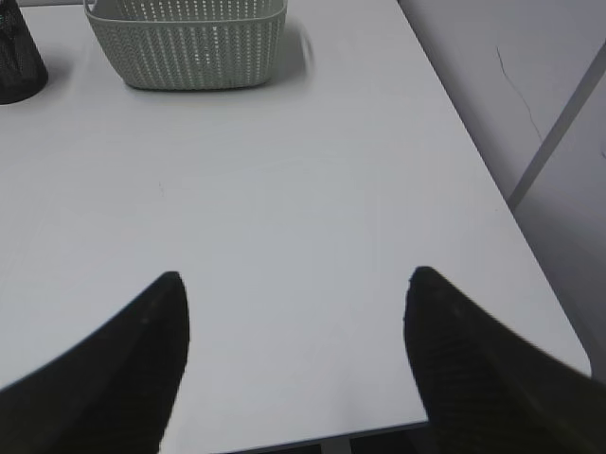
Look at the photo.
How far is the pale green basket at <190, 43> laterally from where the fingertips are? No need to be exact. Answer in a sentence.
=> Taken left-right from the claw, the pale green basket is located 10 centimetres left.
Find the depth of the pale green basket. No need to be exact. Answer in a sentence.
=> Measured from the camera, the pale green basket is 45 centimetres away.
In the gripper's frame, where vertically is the pale green basket compared with the gripper's line of pointing? No need to be exact. Answer in a sentence.
=> To line the gripper up with the pale green basket in its own frame, it must move 3 centimetres up.
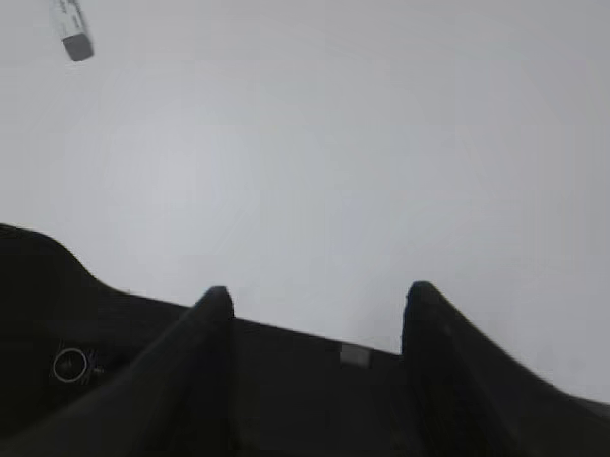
How far is the small grey-tipped white eraser laterally from where the fingertips are? No need to be exact. Answer in a sentence.
=> Taken left-right from the claw, the small grey-tipped white eraser is located 16 centimetres left.
Find the depth of the small grey-tipped white eraser. No need to be exact. Answer in a sentence.
=> Measured from the camera, the small grey-tipped white eraser is 32 centimetres away.
In the gripper's frame, where vertically is the small grey-tipped white eraser compared with the gripper's line of pointing? No need to be exact. Answer in a sentence.
=> To line the gripper up with the small grey-tipped white eraser in its own frame, it must move 5 centimetres up.
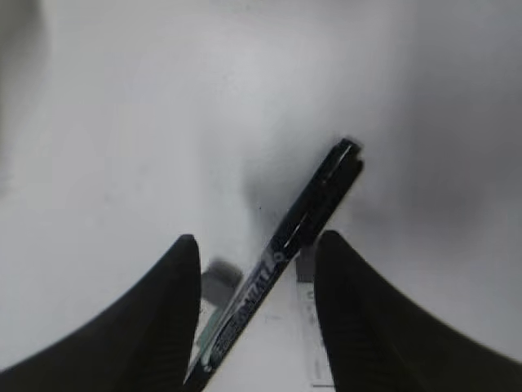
How far is the pen at <309, 216> laterally from where the fingertips are? No need to be exact. Answer in a sentence.
=> Taken left-right from the claw, the pen at <309, 216> is located 2 centimetres right.
Find the depth of the pen at <309, 216>. No need to be exact. Answer in a sentence.
=> Measured from the camera, the pen at <309, 216> is 15 centimetres away.
